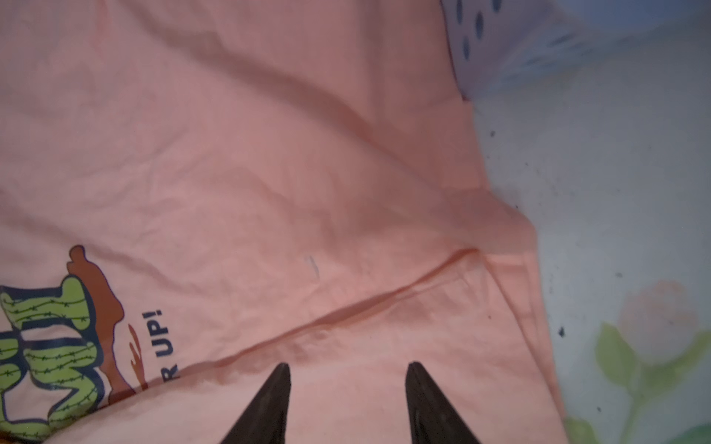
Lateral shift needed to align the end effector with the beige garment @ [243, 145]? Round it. 6 cm to the left to line up with the beige garment.
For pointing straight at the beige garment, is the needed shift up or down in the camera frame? Move the hand up.
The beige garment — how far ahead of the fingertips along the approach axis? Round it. Still 9 cm.
